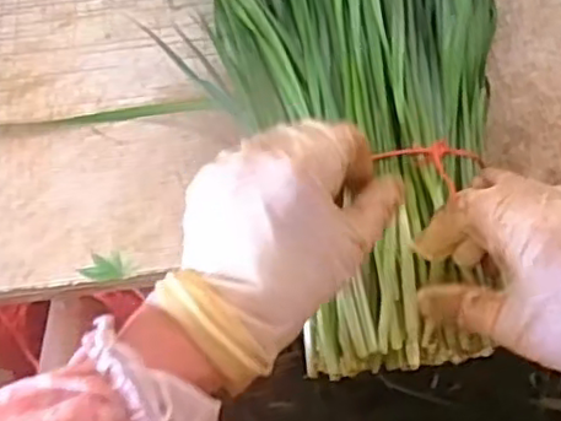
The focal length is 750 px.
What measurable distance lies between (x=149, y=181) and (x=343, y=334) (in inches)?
7.60

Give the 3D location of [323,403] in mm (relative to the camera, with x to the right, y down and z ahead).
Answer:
(46, 199, 793)

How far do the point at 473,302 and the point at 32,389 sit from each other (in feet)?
0.66

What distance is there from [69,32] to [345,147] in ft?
1.08

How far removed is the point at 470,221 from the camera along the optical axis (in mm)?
364

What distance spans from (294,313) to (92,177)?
0.25 m

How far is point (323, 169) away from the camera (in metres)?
0.35

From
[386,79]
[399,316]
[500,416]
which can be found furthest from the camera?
[500,416]

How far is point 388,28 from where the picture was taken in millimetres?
477

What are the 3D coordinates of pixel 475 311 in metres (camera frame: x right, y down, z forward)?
(0.095, 0.049, 0.364)

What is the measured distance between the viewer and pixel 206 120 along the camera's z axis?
547mm

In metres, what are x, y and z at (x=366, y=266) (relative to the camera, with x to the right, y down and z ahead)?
(0.048, 0.032, 0.422)

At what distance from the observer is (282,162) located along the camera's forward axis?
0.35 metres

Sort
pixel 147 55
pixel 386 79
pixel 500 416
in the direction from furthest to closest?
pixel 500 416 > pixel 147 55 > pixel 386 79

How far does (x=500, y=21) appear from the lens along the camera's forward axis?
1.823 feet

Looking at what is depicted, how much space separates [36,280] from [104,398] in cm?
21.9

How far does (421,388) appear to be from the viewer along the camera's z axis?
2.582 ft

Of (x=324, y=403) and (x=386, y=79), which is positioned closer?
(x=386, y=79)

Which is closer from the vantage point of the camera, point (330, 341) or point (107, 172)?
point (330, 341)

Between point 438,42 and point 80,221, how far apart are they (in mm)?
269

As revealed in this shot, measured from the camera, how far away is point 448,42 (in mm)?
475

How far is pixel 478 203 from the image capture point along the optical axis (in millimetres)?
363
